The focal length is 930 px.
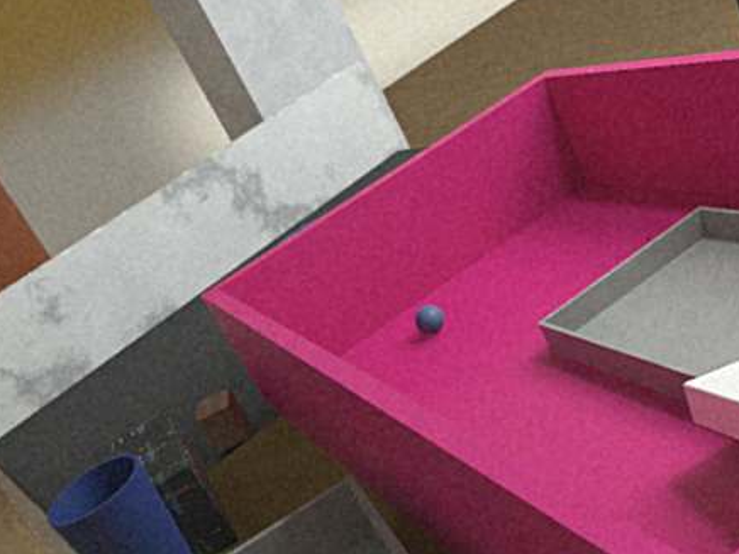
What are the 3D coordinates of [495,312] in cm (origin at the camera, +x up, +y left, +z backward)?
(-3.0, -10.6, -78.5)

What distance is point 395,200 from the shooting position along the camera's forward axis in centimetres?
85.7

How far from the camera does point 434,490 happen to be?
18.65 inches

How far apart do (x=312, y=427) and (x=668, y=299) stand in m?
0.275

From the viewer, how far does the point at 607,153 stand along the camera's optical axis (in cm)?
88.6

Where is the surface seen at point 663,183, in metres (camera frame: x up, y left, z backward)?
(0.083, -0.261, -0.841)

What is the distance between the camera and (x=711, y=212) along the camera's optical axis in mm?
708

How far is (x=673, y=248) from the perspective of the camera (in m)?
0.713

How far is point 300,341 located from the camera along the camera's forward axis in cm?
60.3

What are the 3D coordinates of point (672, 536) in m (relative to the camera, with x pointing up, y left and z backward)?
(-0.130, -0.152, -0.469)

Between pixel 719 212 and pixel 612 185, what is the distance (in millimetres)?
213

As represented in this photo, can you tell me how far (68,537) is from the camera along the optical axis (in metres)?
0.552

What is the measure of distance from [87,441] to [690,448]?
66.7 centimetres

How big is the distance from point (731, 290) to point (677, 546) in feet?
0.773

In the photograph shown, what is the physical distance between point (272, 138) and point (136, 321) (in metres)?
0.322

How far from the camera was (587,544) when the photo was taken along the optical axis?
0.322 metres

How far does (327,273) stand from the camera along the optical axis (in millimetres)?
839
